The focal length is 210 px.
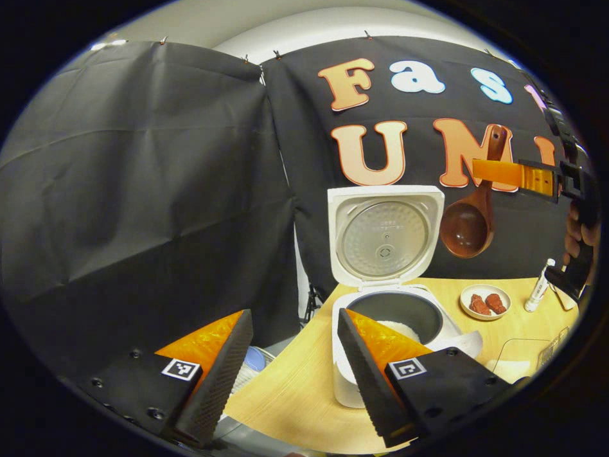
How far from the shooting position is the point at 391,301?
0.454 m

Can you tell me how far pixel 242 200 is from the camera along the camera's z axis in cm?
79.9

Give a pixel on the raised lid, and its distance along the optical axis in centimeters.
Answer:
(384, 236), 41.2 centimeters

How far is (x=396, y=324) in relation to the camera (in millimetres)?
450

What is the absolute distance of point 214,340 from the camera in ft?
0.299

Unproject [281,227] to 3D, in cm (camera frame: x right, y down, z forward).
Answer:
(-11.7, -0.8, 104.7)

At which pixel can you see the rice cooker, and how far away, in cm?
[388,304], 45.8 cm

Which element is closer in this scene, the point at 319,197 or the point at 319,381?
the point at 319,381

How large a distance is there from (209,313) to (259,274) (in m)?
0.319

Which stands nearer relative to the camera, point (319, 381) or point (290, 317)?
point (319, 381)

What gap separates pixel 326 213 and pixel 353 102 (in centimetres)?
65.3

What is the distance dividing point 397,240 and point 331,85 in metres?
0.898

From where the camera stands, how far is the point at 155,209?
0.468 m

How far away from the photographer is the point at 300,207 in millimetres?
1113

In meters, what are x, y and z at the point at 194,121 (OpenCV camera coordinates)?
(-0.384, -0.442, 0.565)

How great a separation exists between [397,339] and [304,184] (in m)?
1.024

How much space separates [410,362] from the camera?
0.203ft

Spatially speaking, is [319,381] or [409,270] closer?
[319,381]

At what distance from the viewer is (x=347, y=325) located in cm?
11.8
